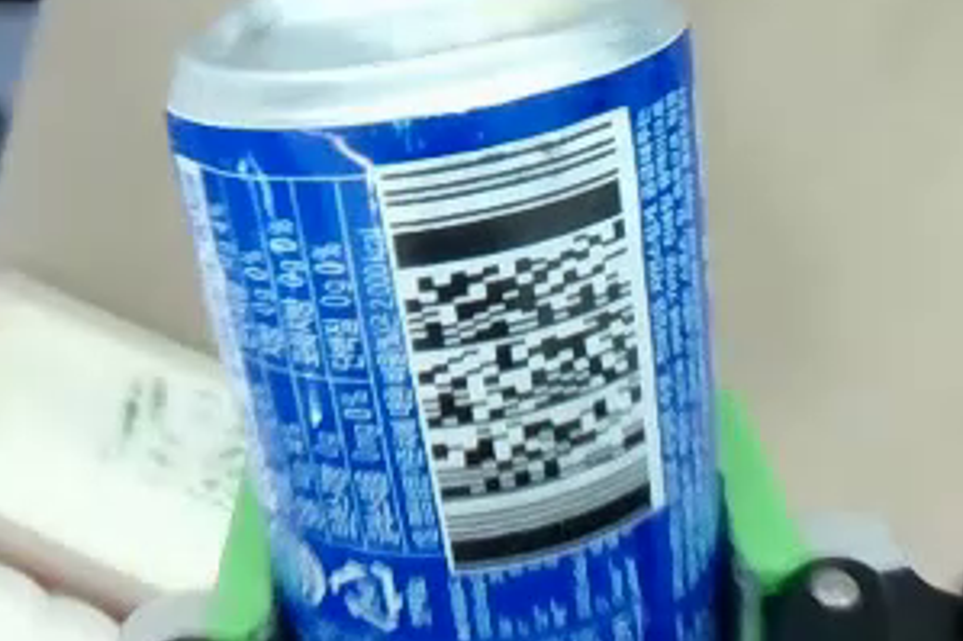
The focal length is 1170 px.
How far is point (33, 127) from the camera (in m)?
0.534
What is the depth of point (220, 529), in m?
0.387
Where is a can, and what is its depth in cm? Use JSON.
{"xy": [436, 149], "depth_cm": 9.4}
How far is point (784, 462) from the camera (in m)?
0.517
